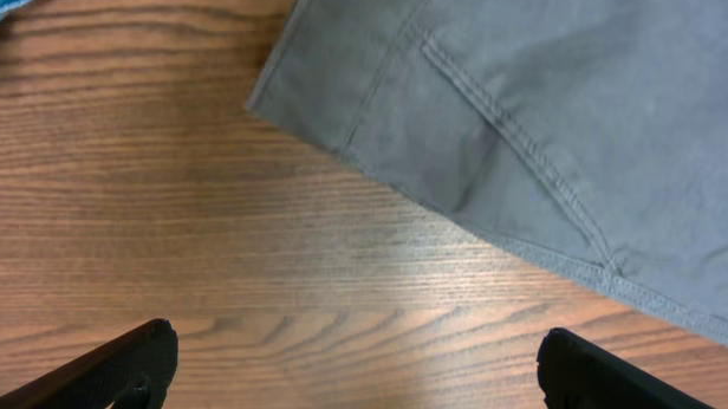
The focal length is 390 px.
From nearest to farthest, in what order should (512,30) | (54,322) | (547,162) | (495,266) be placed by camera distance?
(512,30)
(547,162)
(495,266)
(54,322)

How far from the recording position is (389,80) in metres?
0.16

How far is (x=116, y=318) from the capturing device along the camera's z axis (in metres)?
0.22

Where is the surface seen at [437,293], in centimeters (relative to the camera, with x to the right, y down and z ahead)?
(3.9, 4.7, 20.4)

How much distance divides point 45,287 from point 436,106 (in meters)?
0.23

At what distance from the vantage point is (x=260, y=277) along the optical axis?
0.20 m

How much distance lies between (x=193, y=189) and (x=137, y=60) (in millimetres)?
59

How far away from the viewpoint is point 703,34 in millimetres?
146

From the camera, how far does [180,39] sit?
15.1cm

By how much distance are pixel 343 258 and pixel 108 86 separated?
0.13 meters

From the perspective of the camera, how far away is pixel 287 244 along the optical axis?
0.633ft

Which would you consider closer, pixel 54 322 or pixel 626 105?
pixel 626 105

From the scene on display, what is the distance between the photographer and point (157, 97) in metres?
0.16

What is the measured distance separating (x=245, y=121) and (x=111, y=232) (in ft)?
0.32

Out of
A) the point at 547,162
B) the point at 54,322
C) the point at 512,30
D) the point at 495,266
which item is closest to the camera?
the point at 512,30

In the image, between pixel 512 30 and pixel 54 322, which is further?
pixel 54 322

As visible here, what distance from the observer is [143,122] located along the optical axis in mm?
166

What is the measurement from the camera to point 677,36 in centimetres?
14.6

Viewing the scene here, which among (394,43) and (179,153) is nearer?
(394,43)

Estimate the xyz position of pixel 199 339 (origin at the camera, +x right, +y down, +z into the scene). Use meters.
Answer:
(-0.098, 0.080, 0.225)

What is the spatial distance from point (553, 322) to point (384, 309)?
9.4 cm

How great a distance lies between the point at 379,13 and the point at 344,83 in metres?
0.03

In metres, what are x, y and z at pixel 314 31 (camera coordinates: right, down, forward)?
(-0.019, -0.067, 0.149)
